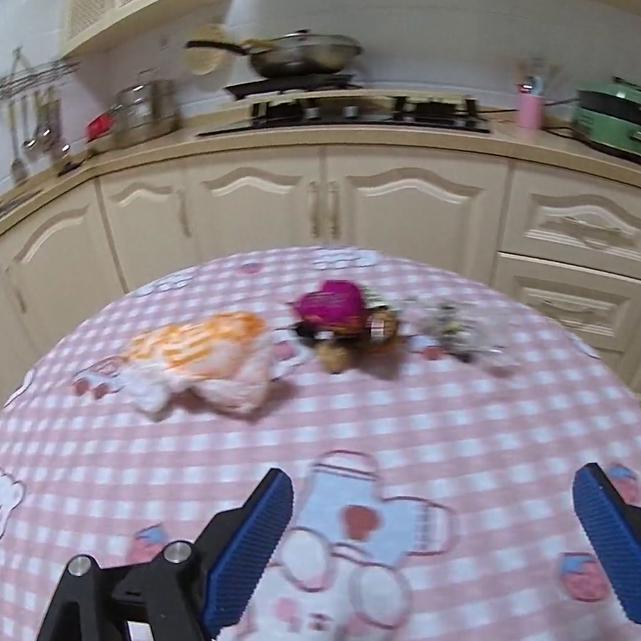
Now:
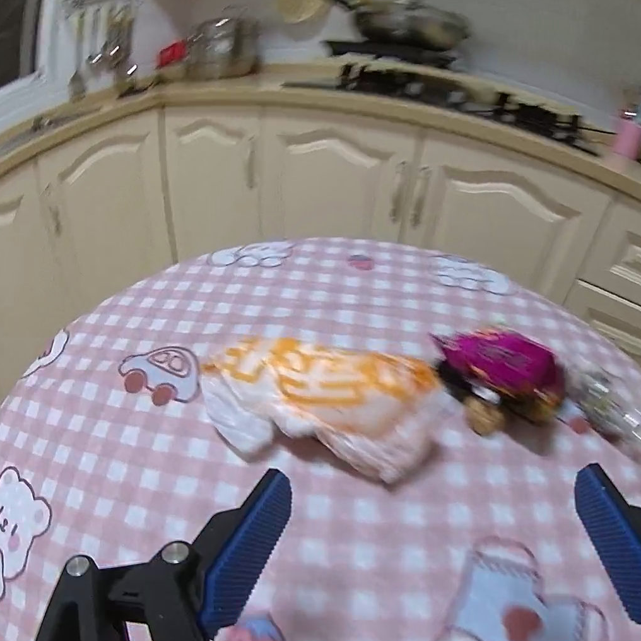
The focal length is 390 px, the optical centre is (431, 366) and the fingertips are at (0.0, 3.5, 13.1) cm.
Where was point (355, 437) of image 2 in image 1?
[214, 381]
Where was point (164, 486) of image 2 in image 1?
[99, 449]
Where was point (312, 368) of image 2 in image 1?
[184, 338]
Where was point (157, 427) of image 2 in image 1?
[96, 413]
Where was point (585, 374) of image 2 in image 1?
[431, 307]
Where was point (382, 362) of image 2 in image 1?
[222, 318]
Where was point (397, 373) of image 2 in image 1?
[231, 323]
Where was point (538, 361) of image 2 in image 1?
[349, 295]
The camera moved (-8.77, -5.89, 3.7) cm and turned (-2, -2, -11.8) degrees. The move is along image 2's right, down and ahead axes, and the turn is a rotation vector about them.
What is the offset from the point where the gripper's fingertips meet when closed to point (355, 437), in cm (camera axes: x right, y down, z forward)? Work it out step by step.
Match in image 1: (214, 381)
Lens distortion: too large to triangulate
Depth by eye ≈ 18.0 cm
Right of the camera ≈ -3.6 cm
Down from the camera ≈ 3.4 cm
From the fingertips = (right, down, depth) - fingertips = (-3.6, 3.4, 18.0) - (0.0, 3.5, 13.1) = (-3.6, -0.1, 4.9) cm
Would the fingertips close on that exact spot? no
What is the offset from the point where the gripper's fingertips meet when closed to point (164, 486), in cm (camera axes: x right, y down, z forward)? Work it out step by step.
Match in image 1: (99, 449)
Lens distortion: too large to triangulate
Depth by eye ≈ 16.1 cm
Right of the camera ≈ -13.9 cm
Down from the camera ≈ 6.3 cm
From the fingertips = (right, down, depth) - fingertips = (-13.9, 6.3, 16.1) - (0.0, 3.5, 13.1) = (-13.9, 2.8, 3.0) cm
Would the fingertips close on that exact spot? no
